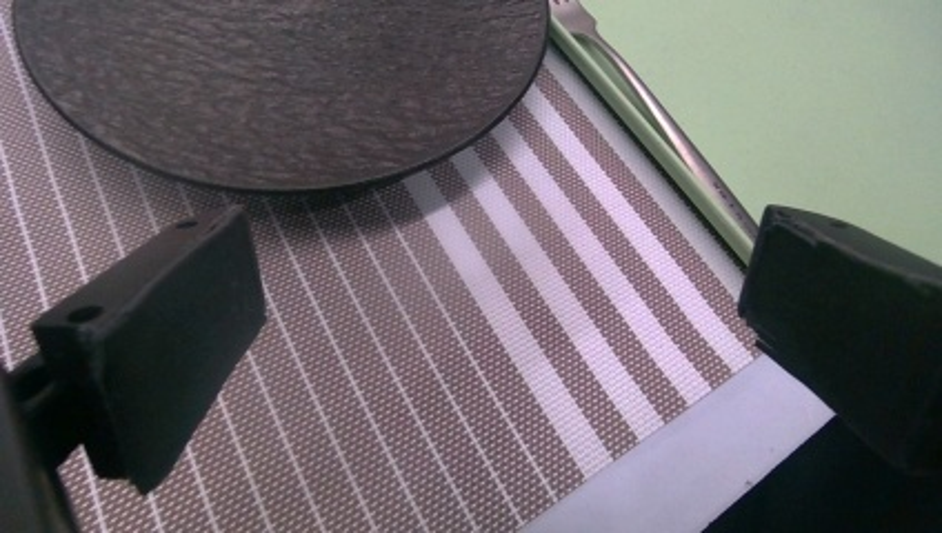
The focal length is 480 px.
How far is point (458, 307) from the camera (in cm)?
17.3
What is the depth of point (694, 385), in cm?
17.1
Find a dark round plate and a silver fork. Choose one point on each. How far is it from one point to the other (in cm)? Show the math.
Dark round plate: pixel (278, 89), depth: about 19.4 cm
Silver fork: pixel (672, 129), depth: about 21.3 cm
Gap across the image: about 16.7 cm
Depth gap = 21.3 - 19.4 = 1.9 cm
Distance = sqrt(gap across the image^2 + depth gap^2) = sqrt(16.7^2 + 1.9^2) = 16.8 cm
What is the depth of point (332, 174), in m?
0.166
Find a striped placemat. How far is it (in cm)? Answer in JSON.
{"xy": [465, 367], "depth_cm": 16.4}
